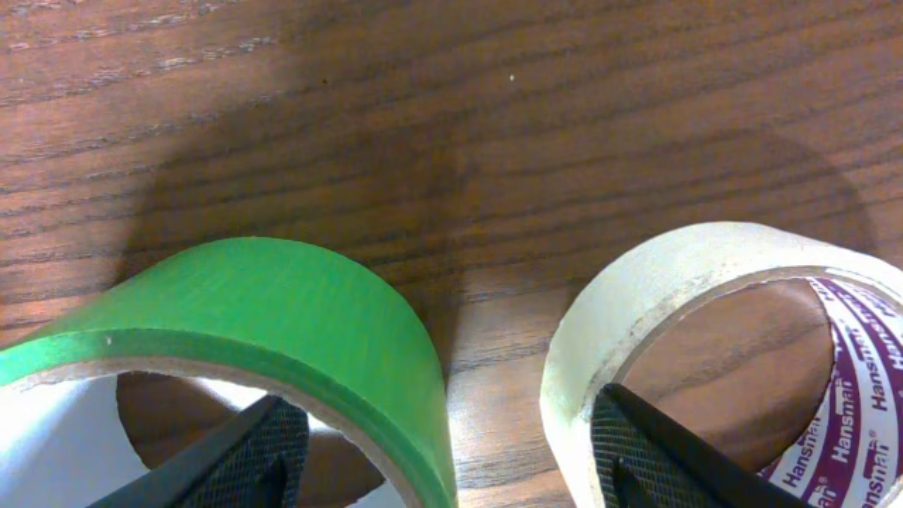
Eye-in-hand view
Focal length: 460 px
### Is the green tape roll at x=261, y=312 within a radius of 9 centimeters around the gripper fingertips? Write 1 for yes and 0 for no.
1

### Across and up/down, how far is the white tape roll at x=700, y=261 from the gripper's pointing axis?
5.5 centimeters right; 2.9 centimeters up

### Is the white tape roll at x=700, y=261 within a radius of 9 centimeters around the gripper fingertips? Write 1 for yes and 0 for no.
1

